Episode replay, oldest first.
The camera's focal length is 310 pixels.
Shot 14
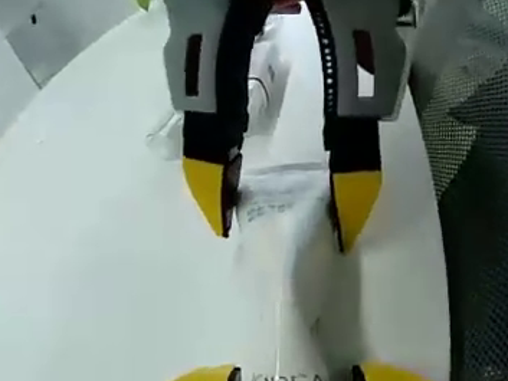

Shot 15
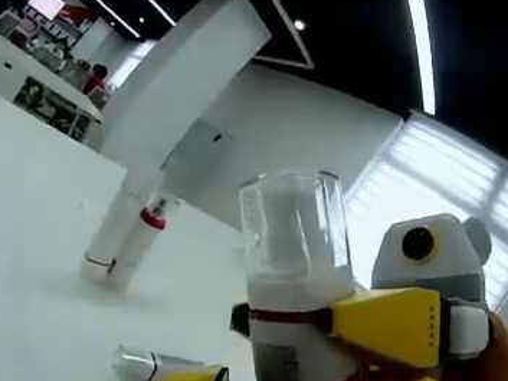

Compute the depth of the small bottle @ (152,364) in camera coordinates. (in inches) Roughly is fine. 11 inches
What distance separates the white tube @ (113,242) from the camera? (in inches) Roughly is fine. 15 inches
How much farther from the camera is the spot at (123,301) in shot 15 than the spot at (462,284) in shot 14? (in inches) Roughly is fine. 11 inches
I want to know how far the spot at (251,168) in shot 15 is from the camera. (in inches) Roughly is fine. 129 inches
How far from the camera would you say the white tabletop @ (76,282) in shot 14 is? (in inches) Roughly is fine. 8 inches
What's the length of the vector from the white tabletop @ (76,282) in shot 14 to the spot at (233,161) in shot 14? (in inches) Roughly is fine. 6 inches
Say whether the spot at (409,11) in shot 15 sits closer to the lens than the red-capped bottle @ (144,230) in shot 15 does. no
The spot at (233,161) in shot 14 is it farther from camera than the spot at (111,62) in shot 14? no
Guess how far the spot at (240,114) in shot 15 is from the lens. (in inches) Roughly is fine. 144 inches
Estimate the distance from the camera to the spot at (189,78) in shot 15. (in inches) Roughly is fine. 110 inches
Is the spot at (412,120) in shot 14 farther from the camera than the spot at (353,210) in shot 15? no
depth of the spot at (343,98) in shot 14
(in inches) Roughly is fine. 4 inches
